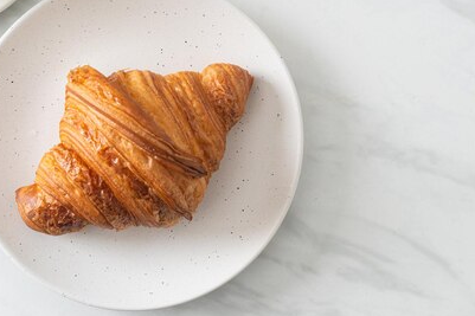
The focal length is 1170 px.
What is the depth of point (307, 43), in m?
0.769
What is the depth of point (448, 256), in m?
0.774
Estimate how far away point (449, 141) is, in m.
0.774
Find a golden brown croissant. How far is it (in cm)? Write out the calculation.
Position in the image: (134, 148)
Edges: (23, 217), (250, 77)
Size in the image = √((250 - 23)² + (217 - 77)²) = 267 px
Physical size ≈ 15.8 cm
Distance = focal length × physical size / size in the image = 1170 × 15.8 / 267 = 69.2 cm
